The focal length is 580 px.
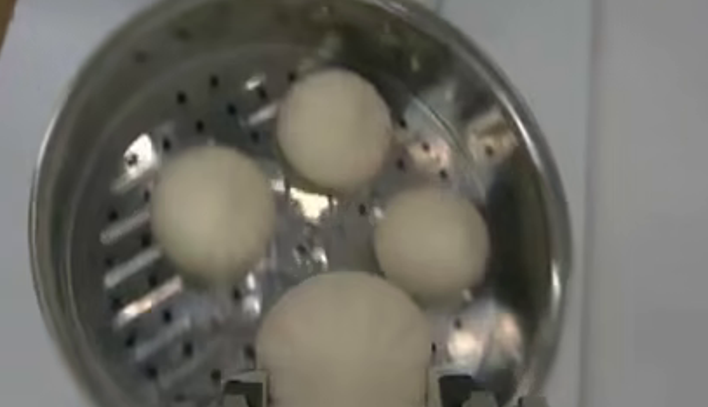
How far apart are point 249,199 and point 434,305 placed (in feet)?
0.432

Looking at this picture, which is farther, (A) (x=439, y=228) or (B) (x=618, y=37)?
(B) (x=618, y=37)

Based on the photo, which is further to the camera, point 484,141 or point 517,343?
point 484,141

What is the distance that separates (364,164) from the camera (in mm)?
370

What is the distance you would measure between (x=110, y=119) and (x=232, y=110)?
78 millimetres

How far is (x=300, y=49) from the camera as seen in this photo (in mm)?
401

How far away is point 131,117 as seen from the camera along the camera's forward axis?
0.361 metres

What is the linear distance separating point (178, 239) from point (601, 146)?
0.509m

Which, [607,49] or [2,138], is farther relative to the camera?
[607,49]

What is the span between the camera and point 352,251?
38.0cm

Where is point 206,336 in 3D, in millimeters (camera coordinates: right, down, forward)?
(-90, 81, 340)

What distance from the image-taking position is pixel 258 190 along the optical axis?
338mm

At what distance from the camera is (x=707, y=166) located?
0.536 metres

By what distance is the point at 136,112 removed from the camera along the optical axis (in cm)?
36.3

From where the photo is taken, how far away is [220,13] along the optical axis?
34.0cm

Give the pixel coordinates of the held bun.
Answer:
[345, 350]

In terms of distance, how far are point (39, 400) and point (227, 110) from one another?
0.272 m

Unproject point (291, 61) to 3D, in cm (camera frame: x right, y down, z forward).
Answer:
(-4.4, -9.7, 40.3)
